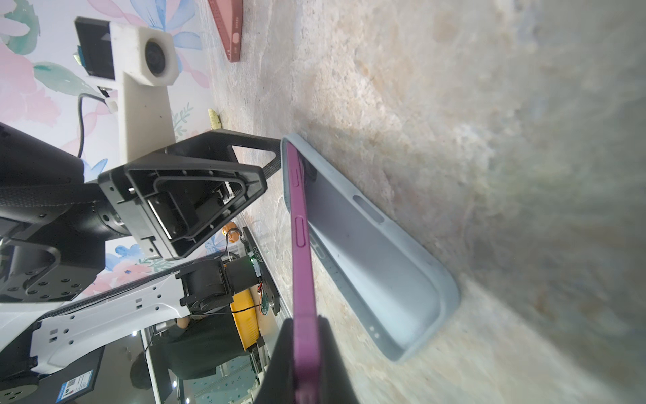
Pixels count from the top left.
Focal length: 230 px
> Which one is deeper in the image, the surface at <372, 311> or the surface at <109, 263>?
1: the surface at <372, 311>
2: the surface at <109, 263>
2
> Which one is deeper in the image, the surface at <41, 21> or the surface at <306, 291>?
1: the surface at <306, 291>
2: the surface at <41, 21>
2
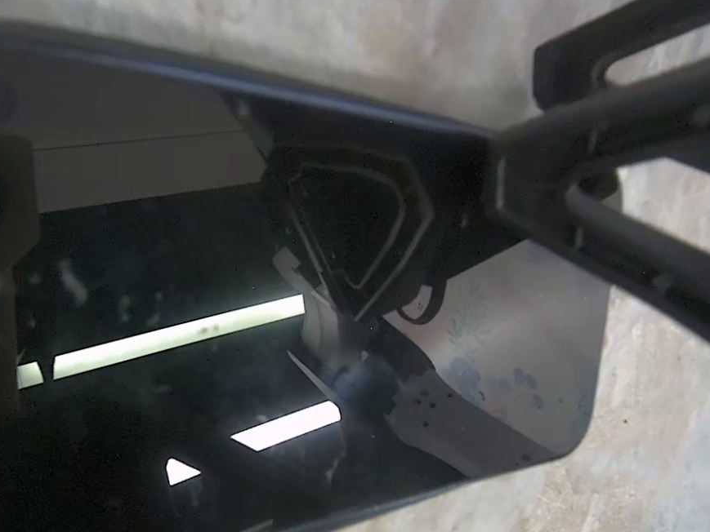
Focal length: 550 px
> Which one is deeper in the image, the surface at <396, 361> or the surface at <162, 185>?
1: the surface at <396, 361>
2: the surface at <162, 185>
1
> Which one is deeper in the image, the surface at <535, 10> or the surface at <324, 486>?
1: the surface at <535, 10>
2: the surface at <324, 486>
1
